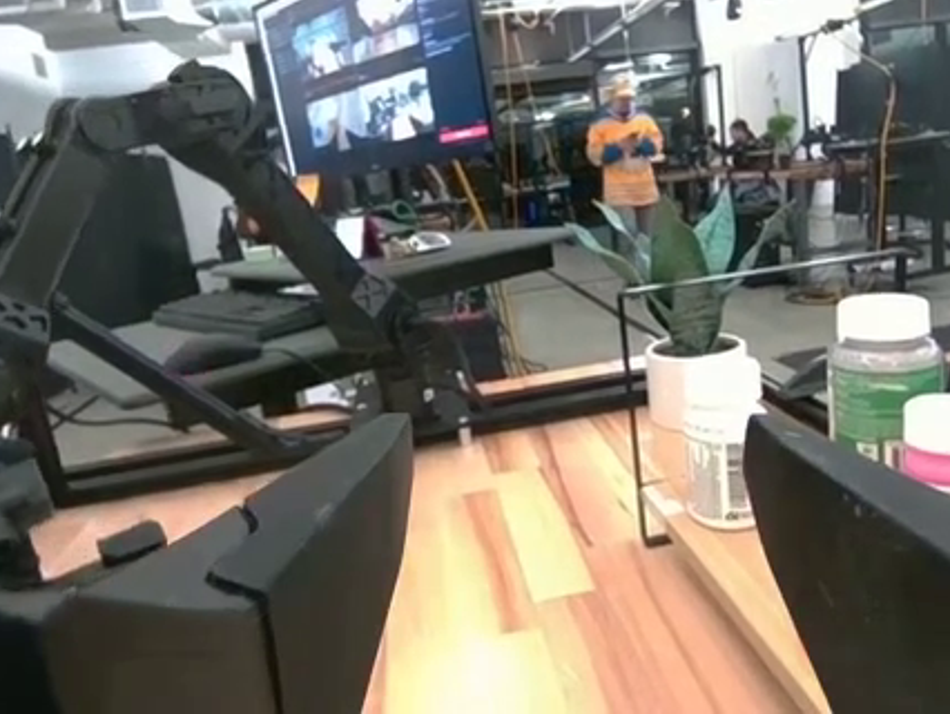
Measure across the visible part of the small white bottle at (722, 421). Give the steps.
Physical size ~ 9.9 cm
Edge pixels: (712, 528), (729, 361)
Size in the image = sqrt((729 - 712)**2 + (528 - 361)**2) = 168 px
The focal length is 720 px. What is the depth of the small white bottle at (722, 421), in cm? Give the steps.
Distance = focal length * physical size / size in the image = 720 * 9.9 / 168 = 42.4 cm
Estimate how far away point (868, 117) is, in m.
3.846
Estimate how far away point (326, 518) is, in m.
0.071
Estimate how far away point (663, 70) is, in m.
4.891
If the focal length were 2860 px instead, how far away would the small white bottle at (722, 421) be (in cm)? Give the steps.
Distance = focal length * physical size / size in the image = 2860 * 9.9 / 168 = 168.5 cm
